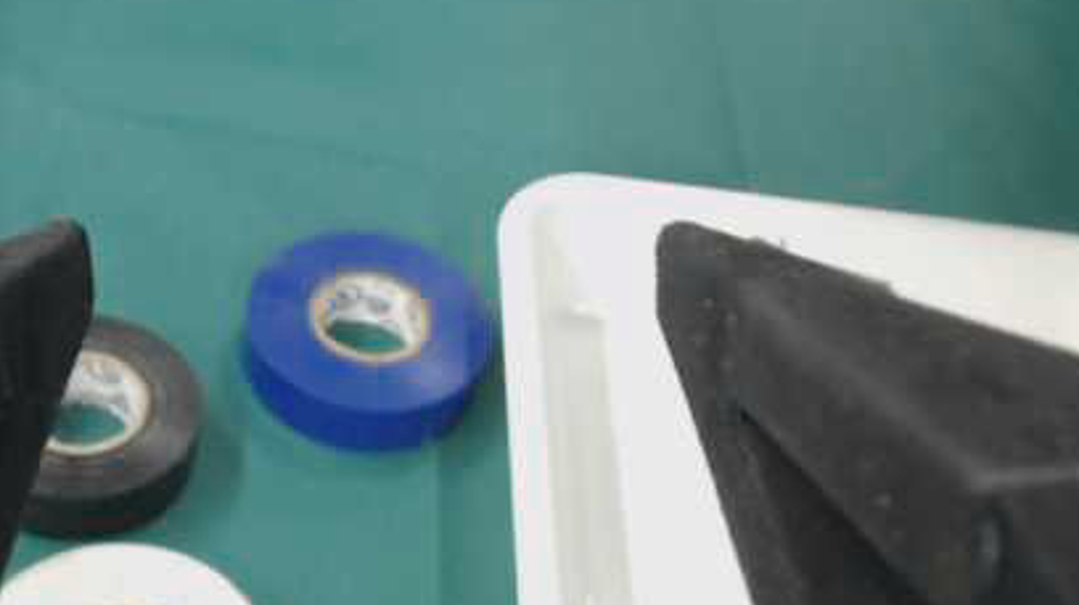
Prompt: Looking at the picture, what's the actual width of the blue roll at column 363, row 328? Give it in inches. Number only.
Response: 2.8

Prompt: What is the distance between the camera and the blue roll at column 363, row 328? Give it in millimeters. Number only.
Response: 508

